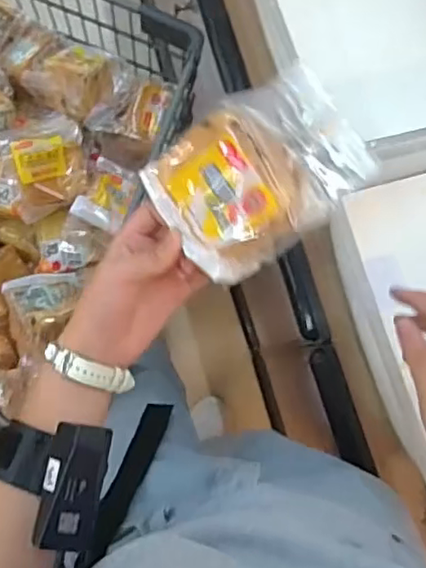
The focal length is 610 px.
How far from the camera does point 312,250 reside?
2.003ft

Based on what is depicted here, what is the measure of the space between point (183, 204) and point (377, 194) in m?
0.29

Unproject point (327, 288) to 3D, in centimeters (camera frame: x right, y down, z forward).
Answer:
(11.4, 0.3, 60.9)

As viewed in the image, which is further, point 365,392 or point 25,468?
point 365,392

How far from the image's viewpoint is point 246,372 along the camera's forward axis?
1.31m

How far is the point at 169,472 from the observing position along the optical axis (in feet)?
1.80

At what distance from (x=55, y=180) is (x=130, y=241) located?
36.0 cm

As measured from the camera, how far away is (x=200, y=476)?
0.53m

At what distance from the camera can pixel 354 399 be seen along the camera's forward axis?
610mm

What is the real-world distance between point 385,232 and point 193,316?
0.80 metres

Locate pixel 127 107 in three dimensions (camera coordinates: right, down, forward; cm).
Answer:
(-11.1, -23.1, 78.0)

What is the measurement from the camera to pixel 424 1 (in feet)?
2.01

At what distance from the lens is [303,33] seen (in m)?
0.62

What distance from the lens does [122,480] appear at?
0.55 meters

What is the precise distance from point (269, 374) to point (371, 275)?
2.276 ft

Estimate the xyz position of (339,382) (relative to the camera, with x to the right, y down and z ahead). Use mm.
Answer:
(127, 97, 621)

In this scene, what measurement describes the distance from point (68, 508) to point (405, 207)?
41.6 centimetres

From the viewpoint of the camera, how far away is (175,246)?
39.4cm

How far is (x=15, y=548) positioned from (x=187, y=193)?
24.5 centimetres
